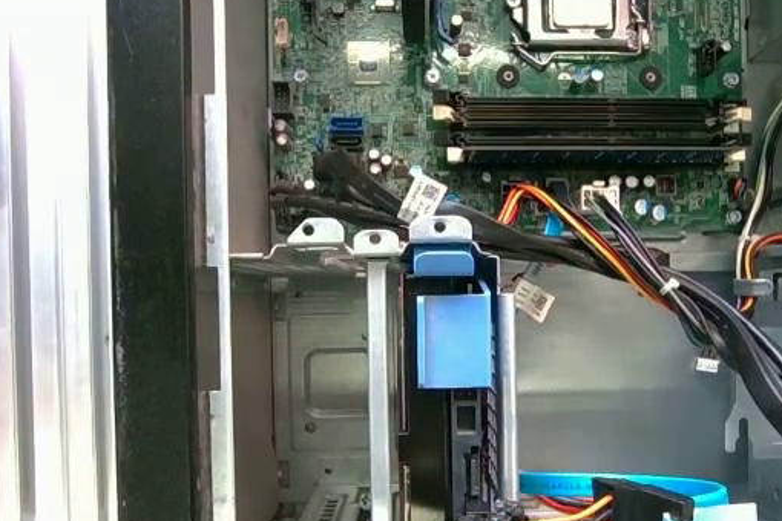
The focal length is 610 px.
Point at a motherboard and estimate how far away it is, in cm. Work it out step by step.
Position in the image: (483, 60)
Edges: (273, 83), (741, 83)
Apparent span = 741 − 273 = 468 px
True span ≈ 24.1 cm
Distance from the camera = focal length × true span ÷ apparent span = 610 × 24.1 ÷ 468 = 31.4 cm
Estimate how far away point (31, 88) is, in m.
0.313
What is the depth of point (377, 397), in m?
0.171
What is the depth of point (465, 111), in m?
0.301
